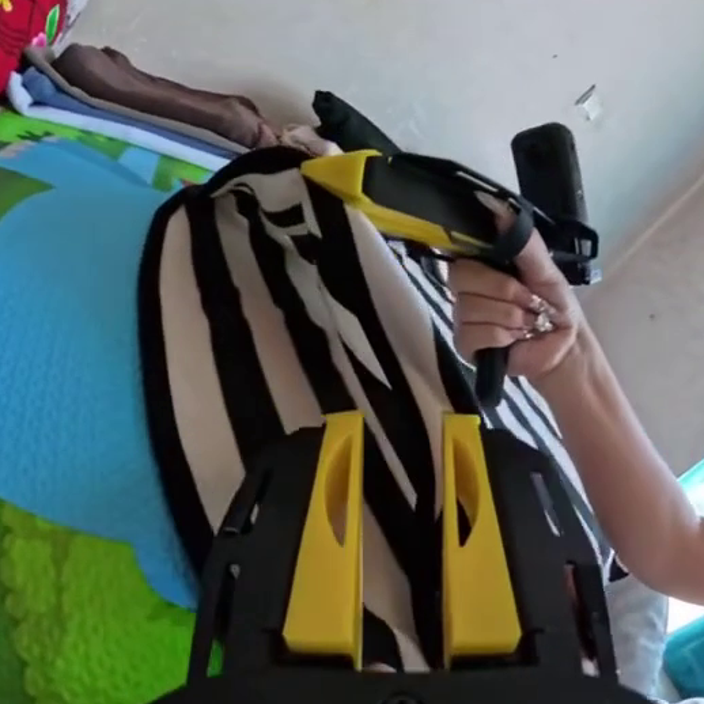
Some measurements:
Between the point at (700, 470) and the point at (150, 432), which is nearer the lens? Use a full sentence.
Between the point at (150, 432) and the point at (700, 470), the lens is nearest to the point at (150, 432).
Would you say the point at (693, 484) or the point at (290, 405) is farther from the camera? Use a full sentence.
Between the point at (693, 484) and the point at (290, 405), the one lying at greater depth is the point at (693, 484).
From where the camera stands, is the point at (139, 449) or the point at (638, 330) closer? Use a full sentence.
Out of the point at (139, 449) and the point at (638, 330), closest to the camera is the point at (139, 449).
